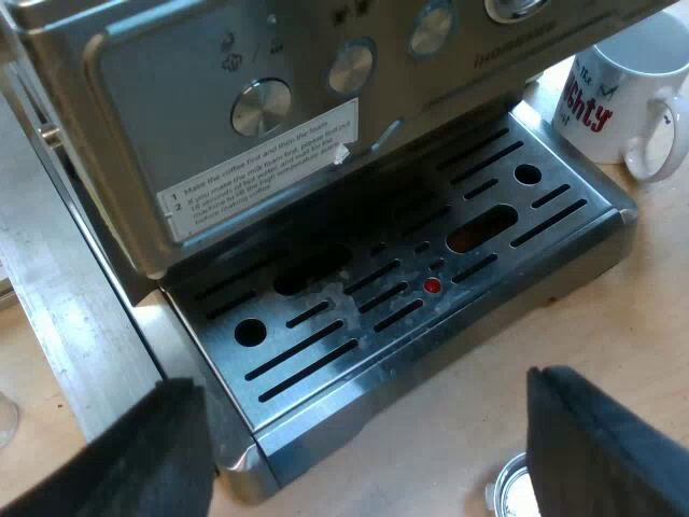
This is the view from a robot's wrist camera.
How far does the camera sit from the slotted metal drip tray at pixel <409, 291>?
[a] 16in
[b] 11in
a

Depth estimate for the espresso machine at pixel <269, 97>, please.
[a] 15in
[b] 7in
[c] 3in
b

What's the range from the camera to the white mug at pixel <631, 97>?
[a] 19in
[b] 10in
a

